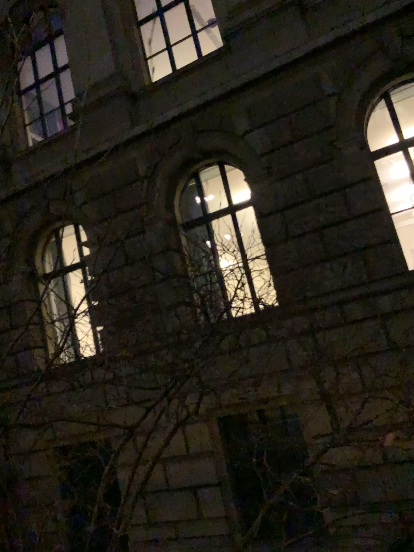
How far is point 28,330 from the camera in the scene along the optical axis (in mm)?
1110

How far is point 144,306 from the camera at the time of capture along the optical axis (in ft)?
4.09

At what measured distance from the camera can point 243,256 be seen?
1.12 metres

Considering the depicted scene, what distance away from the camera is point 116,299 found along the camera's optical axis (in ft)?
3.96

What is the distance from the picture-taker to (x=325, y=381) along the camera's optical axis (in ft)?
5.22

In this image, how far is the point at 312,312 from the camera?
1.15 meters

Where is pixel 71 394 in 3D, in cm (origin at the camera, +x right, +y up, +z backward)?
(-36, -33, -124)

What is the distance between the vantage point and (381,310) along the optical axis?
1426 mm

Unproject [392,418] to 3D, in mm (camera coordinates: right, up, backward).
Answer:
(489, -388, -1210)

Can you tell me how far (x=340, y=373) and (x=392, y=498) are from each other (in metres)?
0.75

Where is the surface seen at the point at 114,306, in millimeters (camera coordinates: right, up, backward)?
(-238, -94, -1201)

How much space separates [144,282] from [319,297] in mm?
494

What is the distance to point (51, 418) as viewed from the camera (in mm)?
1359

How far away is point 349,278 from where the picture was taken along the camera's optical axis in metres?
1.54
